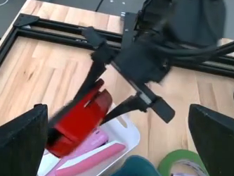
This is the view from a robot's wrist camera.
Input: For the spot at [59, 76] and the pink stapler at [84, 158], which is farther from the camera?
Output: The spot at [59, 76]
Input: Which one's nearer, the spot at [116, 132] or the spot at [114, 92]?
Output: The spot at [116, 132]
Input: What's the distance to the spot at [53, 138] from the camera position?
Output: 26.4 cm
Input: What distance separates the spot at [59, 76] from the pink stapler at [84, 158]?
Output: 23.8 cm
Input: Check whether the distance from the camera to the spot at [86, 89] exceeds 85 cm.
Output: No
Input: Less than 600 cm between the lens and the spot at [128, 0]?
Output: Yes
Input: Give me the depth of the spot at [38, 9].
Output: 72.4 cm
